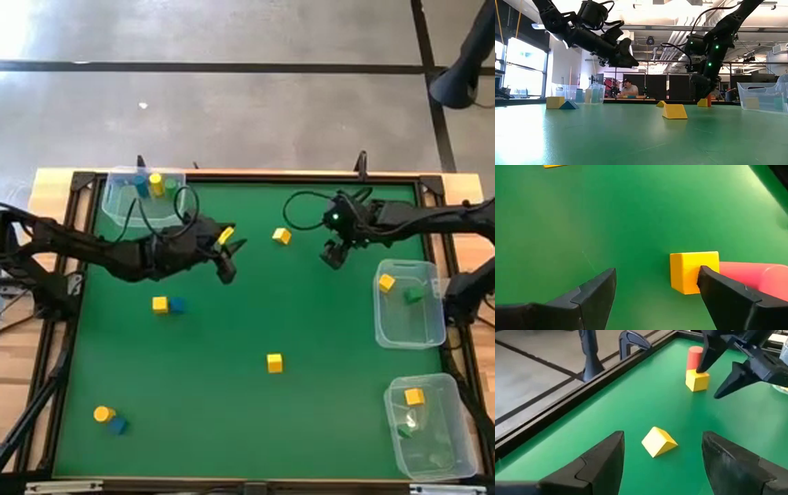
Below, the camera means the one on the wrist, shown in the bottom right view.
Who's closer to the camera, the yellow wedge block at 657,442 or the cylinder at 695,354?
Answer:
the yellow wedge block
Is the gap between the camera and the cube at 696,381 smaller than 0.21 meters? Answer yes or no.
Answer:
no
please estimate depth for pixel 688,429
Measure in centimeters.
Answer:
30.5 centimeters
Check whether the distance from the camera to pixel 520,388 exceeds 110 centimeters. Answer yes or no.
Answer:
yes
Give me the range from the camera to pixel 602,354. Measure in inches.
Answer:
94.2 inches
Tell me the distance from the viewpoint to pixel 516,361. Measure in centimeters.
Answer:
239.0 centimeters
